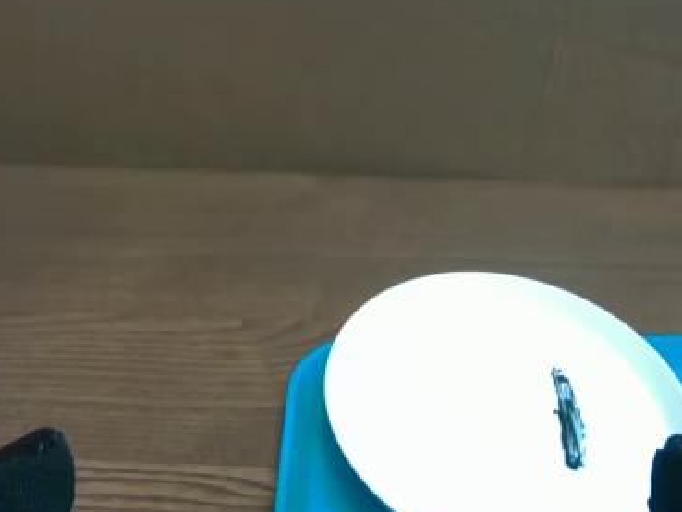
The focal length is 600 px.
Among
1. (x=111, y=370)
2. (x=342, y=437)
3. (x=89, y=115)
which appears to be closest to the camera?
(x=342, y=437)

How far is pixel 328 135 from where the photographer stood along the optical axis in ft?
1.985

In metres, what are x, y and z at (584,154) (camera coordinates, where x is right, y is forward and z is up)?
(0.246, 0.594, 0.102)

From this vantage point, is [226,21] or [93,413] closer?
[93,413]

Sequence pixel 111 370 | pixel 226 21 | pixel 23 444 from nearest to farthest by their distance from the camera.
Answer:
pixel 23 444, pixel 111 370, pixel 226 21

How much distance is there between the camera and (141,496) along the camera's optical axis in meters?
0.284

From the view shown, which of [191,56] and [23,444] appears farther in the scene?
[191,56]

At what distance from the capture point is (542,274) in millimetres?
456

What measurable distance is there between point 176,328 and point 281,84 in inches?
11.27

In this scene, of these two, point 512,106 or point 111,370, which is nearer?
point 111,370

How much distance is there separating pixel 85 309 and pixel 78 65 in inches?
11.76

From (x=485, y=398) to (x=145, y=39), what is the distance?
18.01 inches

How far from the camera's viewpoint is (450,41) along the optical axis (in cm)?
54.4

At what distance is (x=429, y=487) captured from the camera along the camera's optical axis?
0.276 m

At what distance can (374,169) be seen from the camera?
0.620 m

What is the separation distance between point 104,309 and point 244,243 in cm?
12.3

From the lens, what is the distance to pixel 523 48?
541 millimetres

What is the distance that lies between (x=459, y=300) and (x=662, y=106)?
35.3 cm

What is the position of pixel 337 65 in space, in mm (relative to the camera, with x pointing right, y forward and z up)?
(-3, 565, 180)

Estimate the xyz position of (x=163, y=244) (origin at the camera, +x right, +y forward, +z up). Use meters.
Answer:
(-0.142, 0.486, 0.009)

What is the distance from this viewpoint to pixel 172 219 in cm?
52.4

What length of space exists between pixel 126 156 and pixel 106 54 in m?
0.106

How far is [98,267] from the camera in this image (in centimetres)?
45.7
